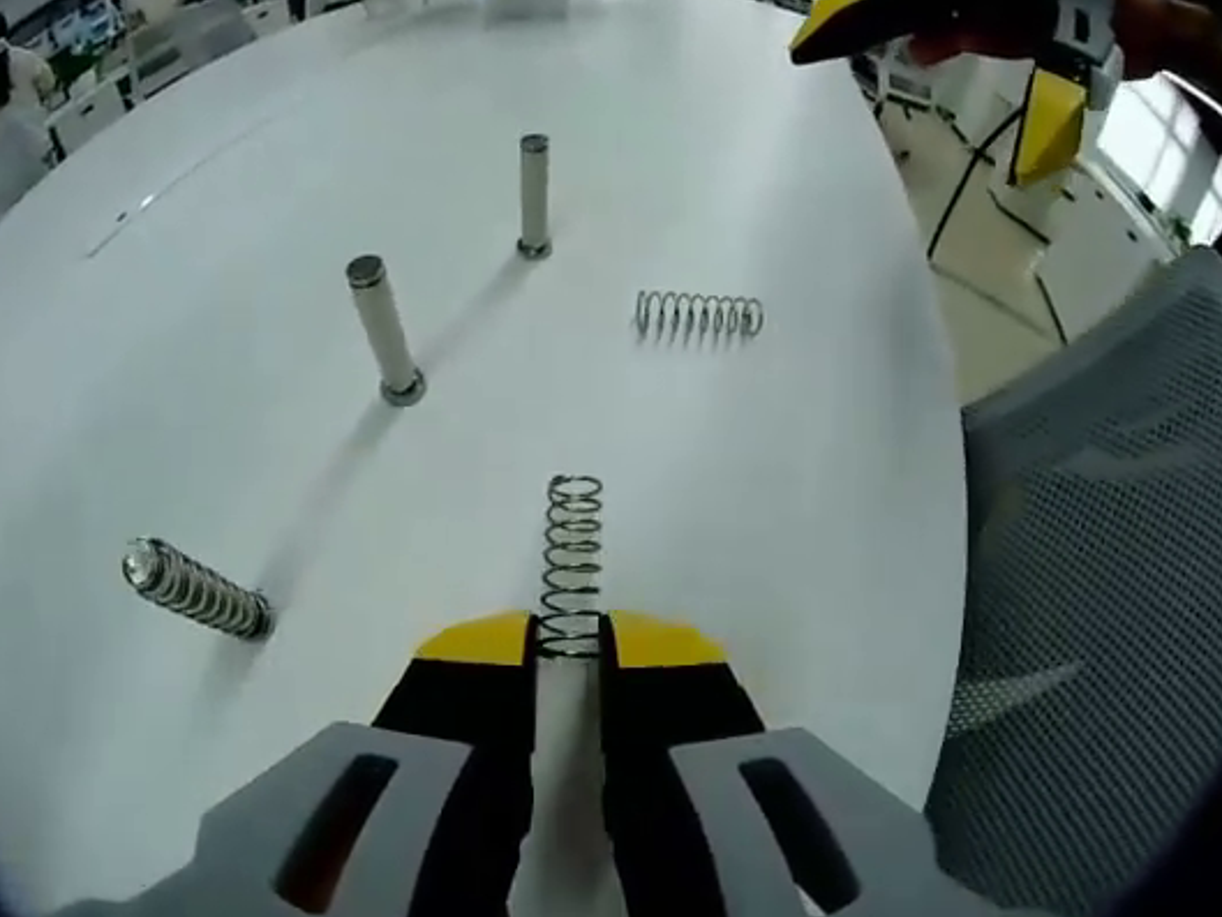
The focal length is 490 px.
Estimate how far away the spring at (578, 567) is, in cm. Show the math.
Real size ≈ 1.8 cm
Endpoints: (542, 564), (602, 569)
Size in pixels = √((602 - 542)² + (569 - 564)²) = 60 px
Depth = focal length · real size / size in pixels = 490 · 1.8 / 60 = 14.7 cm
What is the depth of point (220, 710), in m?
0.097
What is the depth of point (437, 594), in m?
0.131
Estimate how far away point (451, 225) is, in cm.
23.5
